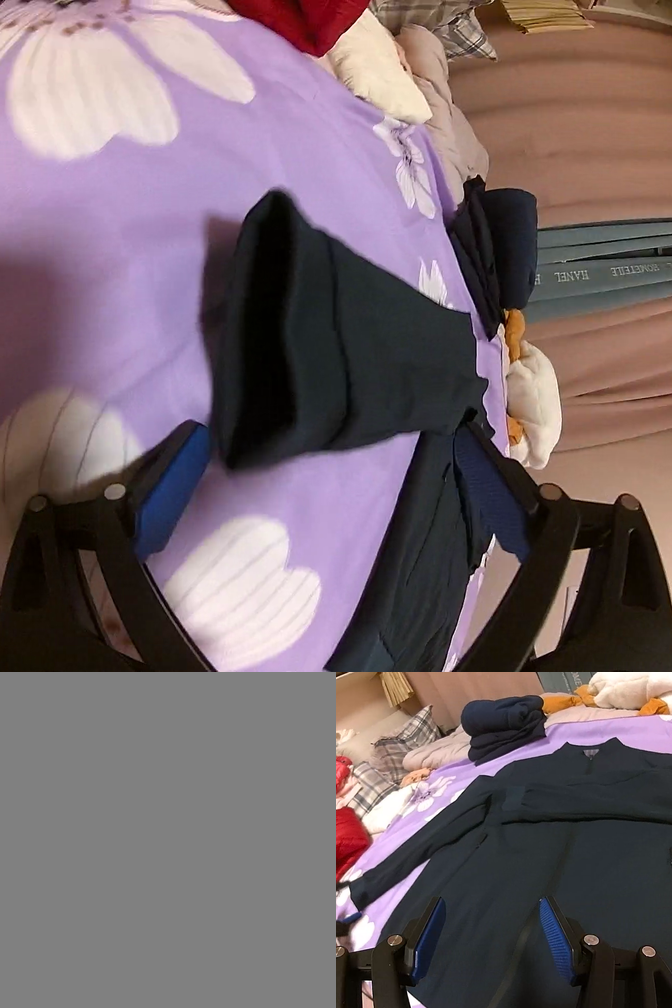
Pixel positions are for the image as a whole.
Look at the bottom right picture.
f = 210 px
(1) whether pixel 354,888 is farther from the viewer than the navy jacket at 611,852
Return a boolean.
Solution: True
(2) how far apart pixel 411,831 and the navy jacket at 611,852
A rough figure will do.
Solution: Roughly 51cm in a straight line.
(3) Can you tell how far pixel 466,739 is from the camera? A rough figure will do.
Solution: 92cm or so.
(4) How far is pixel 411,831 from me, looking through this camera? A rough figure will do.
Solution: Estimated at 55cm.
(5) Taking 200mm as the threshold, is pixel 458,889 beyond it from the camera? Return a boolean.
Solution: True
